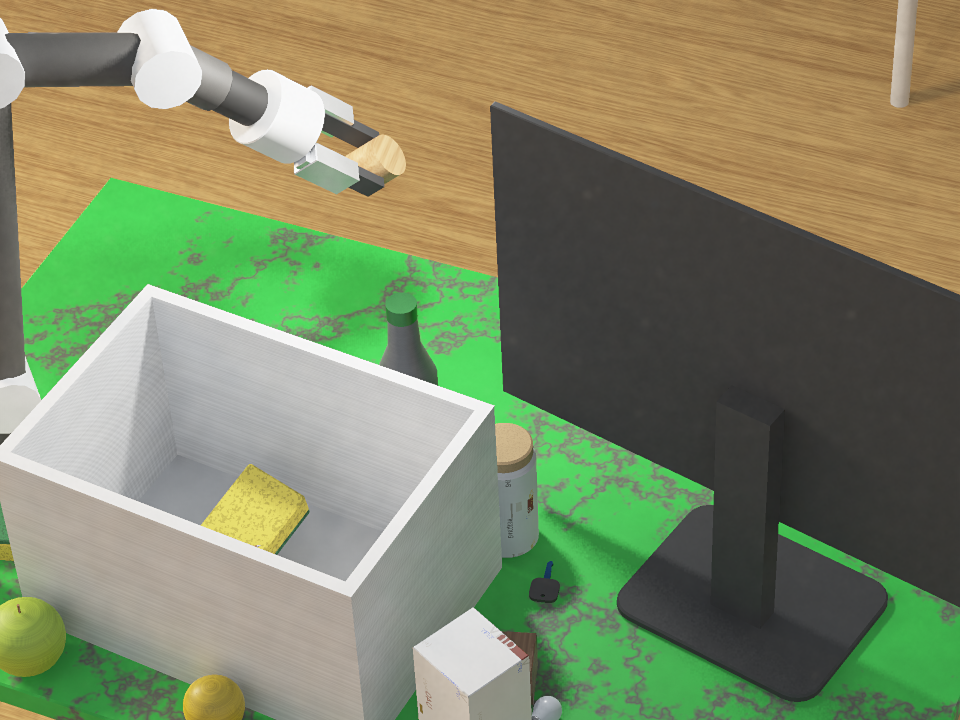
Is the cylinder located at x=380, y=157 more than 20 ft from where the picture was taken?
Answer:
No.
Given the point at x=217, y=281 and the monitor located at x=735, y=396, return the one closer to the camera.
Answer:
The monitor located at x=735, y=396.
please estimate depth for the point at x=831, y=510
I need it in feet.
Answer:
8.0 ft.
